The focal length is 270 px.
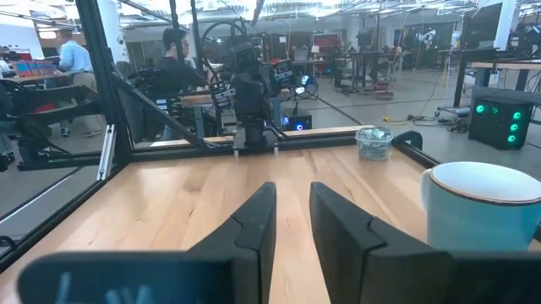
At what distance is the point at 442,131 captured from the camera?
3410mm

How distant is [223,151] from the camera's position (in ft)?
2.491

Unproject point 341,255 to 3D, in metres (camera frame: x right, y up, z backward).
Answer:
(0.020, -0.029, -0.077)

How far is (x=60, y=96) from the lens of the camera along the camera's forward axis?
765mm

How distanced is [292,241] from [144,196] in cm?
33.3

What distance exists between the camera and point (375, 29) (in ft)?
15.701

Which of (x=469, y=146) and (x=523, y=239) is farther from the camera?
(x=469, y=146)

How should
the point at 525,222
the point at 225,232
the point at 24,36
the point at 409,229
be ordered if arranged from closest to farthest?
the point at 225,232
the point at 525,222
the point at 409,229
the point at 24,36

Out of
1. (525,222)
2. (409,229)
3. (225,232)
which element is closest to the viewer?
(225,232)

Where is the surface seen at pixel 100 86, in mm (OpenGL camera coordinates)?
(-424, 162, -682)

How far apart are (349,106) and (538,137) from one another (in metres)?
2.458

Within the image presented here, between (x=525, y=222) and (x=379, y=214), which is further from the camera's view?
(x=379, y=214)

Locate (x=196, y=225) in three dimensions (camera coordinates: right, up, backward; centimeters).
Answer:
(-11.9, -12.1, -44.7)

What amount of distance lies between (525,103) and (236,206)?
332.2 cm

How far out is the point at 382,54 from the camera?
16.095 ft

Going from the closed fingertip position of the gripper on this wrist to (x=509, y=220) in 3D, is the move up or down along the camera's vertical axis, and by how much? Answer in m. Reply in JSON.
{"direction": "down", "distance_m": 0.043}

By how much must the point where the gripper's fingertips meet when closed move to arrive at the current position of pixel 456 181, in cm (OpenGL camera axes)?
(18.2, -1.3, -17.1)

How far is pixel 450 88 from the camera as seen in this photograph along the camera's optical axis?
4.392m

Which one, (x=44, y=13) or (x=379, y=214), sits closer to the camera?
(x=379, y=214)

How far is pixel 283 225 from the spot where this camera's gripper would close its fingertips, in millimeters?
335

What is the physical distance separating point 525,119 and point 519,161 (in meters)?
0.546

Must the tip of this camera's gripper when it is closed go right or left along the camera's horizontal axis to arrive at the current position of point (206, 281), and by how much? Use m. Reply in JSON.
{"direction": "left", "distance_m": 0.019}

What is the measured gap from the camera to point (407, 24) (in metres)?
4.722

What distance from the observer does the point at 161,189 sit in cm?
57.8

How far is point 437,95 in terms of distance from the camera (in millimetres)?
4574

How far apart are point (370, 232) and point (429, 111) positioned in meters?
4.736

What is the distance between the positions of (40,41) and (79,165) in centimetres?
483.3
